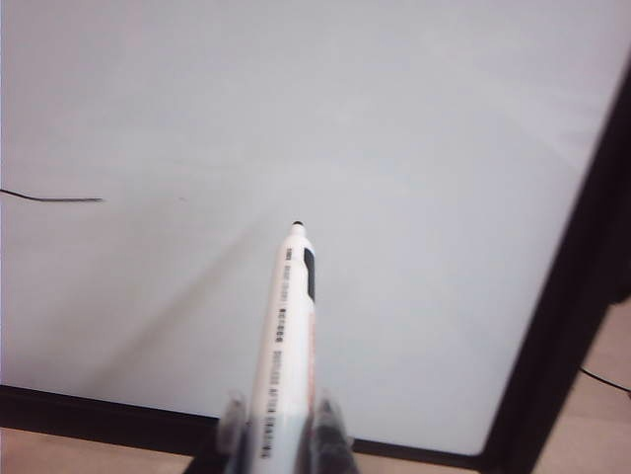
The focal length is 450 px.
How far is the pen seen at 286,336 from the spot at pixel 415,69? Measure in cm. About 17.7 cm, straight-line.
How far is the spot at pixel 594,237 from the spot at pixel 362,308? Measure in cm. About 14.8 cm, straight-line.
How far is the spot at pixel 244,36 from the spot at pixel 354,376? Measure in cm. About 24.7 cm, straight-line.
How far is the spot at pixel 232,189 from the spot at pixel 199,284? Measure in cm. About 8.2 cm, straight-line.
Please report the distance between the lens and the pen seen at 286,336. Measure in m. Estimated at 0.116 m.
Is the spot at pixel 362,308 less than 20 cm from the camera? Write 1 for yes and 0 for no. 0
